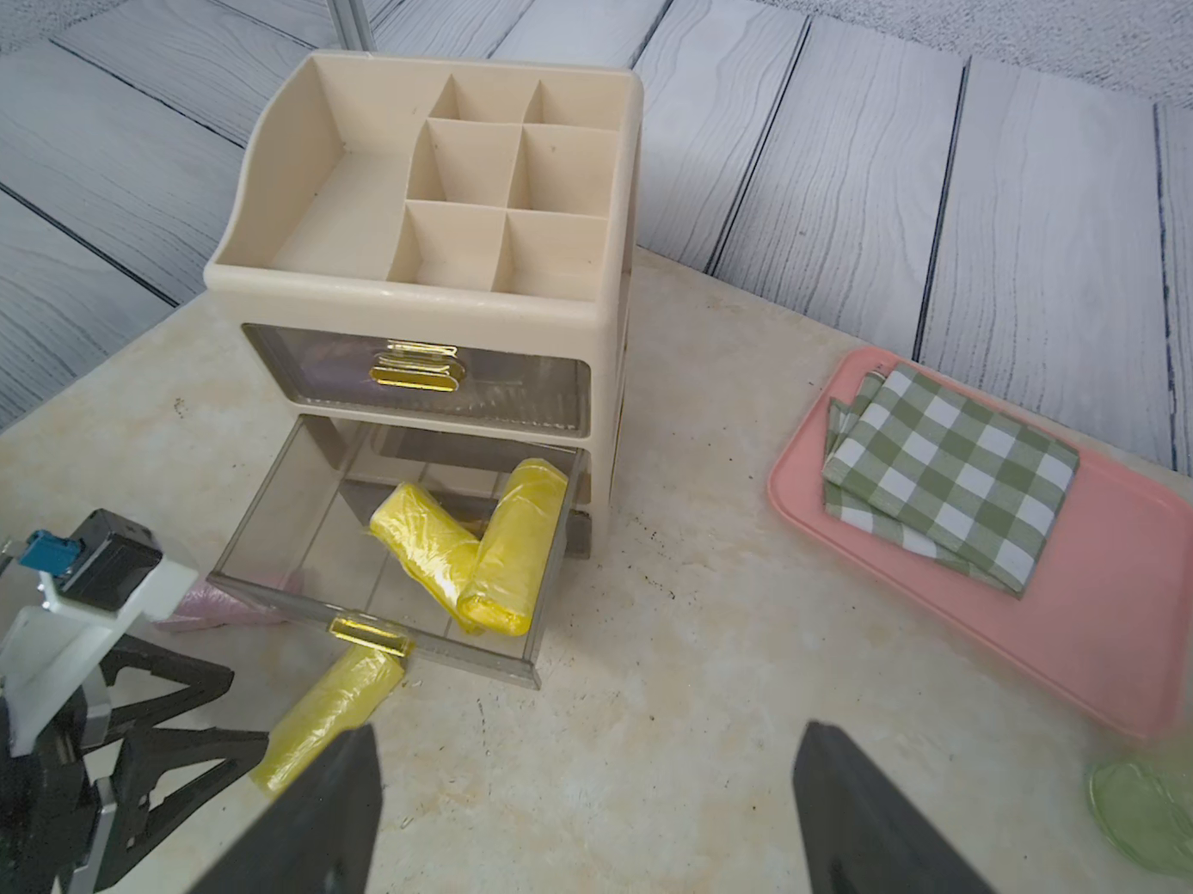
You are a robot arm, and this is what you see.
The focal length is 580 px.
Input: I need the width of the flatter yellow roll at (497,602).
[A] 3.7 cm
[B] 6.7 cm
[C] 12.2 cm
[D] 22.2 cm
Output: A
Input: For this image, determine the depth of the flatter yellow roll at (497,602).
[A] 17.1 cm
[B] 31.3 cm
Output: B
